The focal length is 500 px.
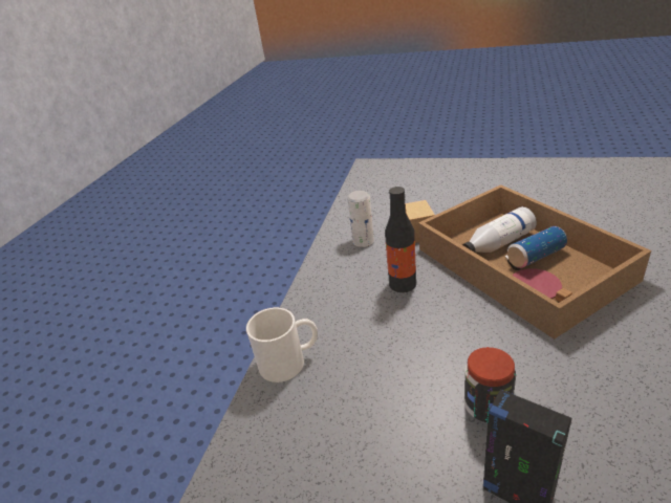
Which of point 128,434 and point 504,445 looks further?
point 128,434

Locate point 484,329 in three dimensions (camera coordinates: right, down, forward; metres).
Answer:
(0.283, 0.148, 0.948)

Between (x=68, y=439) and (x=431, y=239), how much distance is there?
1.344 metres

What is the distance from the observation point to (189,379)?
1.764m

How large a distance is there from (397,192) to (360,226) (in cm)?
24.6

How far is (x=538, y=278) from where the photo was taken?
1.039 m

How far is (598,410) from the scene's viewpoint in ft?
2.551

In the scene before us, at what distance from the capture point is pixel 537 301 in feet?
2.970

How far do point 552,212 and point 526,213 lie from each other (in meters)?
0.053

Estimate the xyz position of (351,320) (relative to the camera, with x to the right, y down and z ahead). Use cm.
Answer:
(3.3, 14.0, 101.6)

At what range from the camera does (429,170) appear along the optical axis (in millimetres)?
1517

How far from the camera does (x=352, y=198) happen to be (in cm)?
115.5

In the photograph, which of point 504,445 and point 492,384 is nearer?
point 504,445

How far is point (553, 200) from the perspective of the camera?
4.231ft

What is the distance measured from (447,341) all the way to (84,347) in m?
1.603

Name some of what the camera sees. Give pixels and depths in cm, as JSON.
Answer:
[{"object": "jar", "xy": [486, 379], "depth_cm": 72.9}, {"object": "mug", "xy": [279, 351], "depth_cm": 86.4}, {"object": "can", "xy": [537, 246], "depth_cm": 104.1}, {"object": "bottle", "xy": [502, 231], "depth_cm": 111.0}]

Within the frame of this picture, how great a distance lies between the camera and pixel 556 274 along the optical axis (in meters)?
1.048

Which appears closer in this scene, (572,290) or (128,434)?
(572,290)
